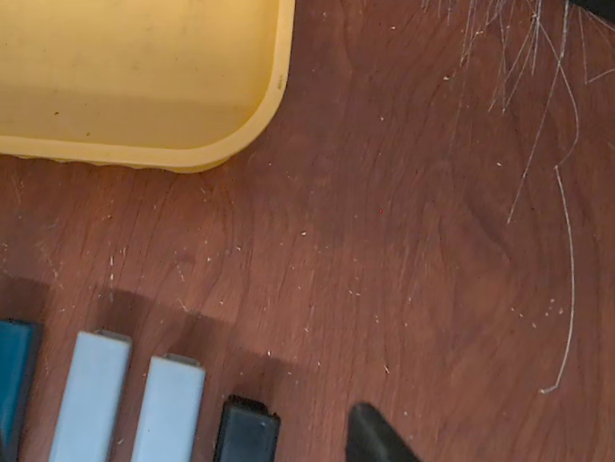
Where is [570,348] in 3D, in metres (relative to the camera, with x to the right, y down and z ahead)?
(0.130, 0.052, 0.333)

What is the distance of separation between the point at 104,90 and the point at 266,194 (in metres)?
0.117

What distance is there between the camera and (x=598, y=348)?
336 millimetres

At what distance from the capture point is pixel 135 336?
11.55 inches

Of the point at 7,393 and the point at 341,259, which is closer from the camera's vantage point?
the point at 7,393

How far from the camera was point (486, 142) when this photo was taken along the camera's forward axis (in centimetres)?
34.5

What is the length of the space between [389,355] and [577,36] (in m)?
0.219

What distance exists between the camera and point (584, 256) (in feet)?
1.125

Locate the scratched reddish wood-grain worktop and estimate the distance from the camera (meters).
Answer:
[433,241], 0.330 meters

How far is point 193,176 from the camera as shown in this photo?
31.2cm

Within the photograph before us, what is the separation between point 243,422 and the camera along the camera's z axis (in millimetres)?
261

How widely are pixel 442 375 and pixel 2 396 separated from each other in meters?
0.224

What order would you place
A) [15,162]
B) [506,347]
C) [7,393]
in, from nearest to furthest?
[7,393] < [15,162] < [506,347]

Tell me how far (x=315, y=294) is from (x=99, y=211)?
13.0 centimetres

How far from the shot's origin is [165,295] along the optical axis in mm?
300

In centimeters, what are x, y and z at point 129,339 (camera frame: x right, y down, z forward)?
(-9.1, 5.0, 27.1)

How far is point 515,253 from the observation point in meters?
0.337

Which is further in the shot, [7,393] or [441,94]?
[441,94]
